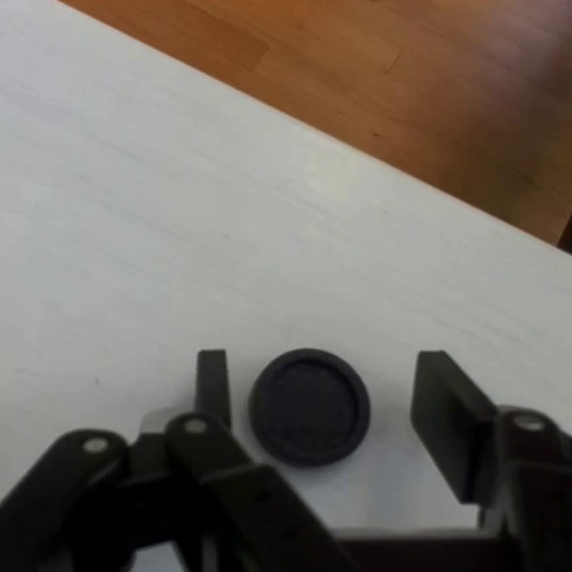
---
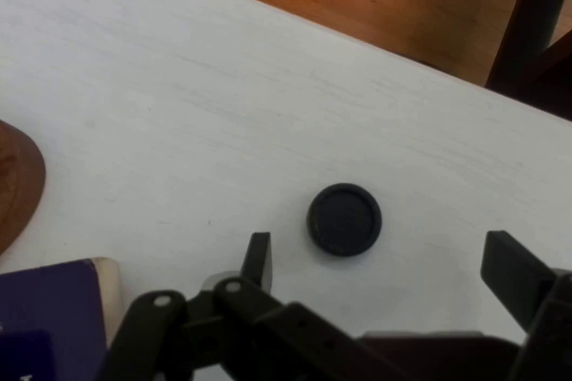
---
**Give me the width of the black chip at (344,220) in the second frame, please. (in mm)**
Roughly 32 millimetres.

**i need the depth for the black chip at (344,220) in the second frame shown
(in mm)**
Roughly 167 millimetres.

